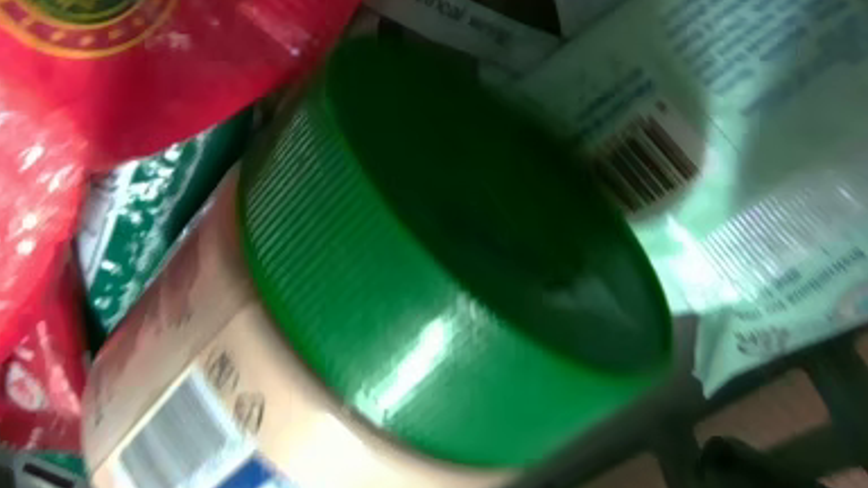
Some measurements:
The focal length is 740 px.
Query: To get the barcode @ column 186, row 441 sliding away from the green ribbed lid, which side of it do I hit, left or right, camera view? Answer in JSON.
Result: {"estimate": "right"}
Query: Which direction should a lid resting on the barcode be shifted in the image to cover the green ribbed lid instead, right or left? Answer in JSON.
Result: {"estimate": "right"}
